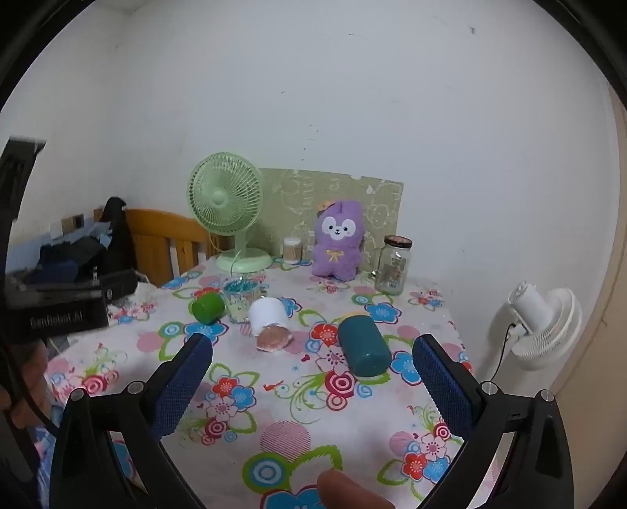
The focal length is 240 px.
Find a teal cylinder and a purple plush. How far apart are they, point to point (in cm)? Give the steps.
Teal cylinder: at (366, 352), depth ≈ 32.6 cm
Purple plush: at (336, 255), depth ≈ 64.3 cm
Gap across the image ≈ 15.5 cm
Depth gap = 64.3 − 32.6 = 31.7 cm
Distance = √(gap across the image² + depth gap²) = √(15.5² + 31.7²) = 35.3 cm
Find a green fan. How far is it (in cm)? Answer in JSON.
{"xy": [225, 193], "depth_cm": 54.2}
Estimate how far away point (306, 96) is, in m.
0.603
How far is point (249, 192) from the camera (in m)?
0.556
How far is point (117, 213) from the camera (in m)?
0.796
